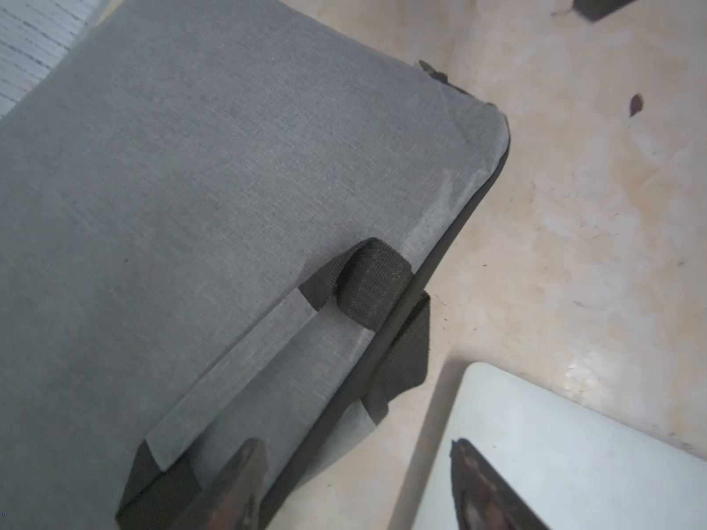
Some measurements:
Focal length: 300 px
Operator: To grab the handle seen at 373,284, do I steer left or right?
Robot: Right.
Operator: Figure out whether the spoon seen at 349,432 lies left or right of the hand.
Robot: Not in frame.
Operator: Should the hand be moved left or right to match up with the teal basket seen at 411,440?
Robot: No teal basket visible.
